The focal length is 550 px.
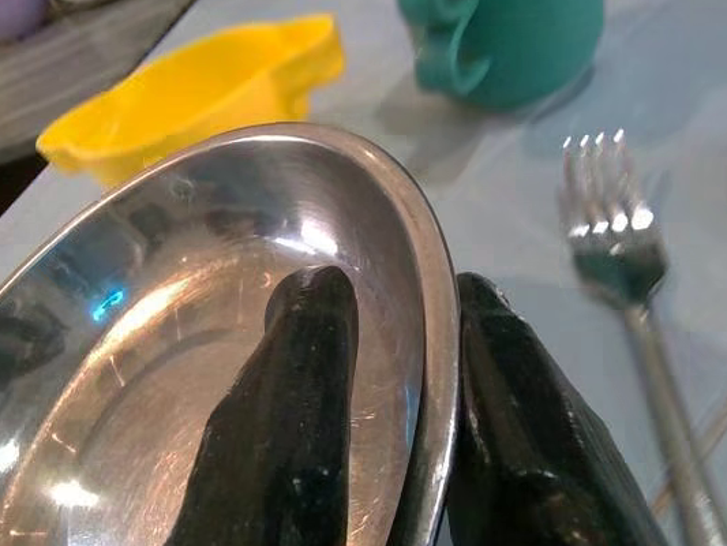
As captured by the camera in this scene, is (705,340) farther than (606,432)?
Yes

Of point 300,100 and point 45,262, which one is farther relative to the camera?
point 300,100

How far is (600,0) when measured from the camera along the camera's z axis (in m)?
0.197

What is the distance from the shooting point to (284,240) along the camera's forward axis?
166 millimetres

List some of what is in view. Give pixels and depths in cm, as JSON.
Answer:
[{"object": "fork", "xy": [634, 307], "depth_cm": 13.9}]

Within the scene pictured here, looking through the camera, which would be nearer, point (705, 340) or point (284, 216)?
point (705, 340)

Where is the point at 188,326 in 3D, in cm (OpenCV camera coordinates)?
(-5.4, 1.7, 17.0)

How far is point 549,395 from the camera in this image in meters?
0.067

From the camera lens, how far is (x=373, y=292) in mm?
135

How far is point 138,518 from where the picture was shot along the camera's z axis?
0.451ft

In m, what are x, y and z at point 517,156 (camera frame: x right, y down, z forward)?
(0.055, -0.042, 0.198)

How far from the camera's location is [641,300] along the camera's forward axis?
140 millimetres

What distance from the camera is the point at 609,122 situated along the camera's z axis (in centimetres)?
19.6

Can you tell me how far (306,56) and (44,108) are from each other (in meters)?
0.414

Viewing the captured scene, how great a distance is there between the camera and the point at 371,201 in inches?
4.70

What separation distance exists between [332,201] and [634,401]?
3.28 inches

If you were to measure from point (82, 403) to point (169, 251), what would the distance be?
0.054m

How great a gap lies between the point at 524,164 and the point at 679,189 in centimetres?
4.9
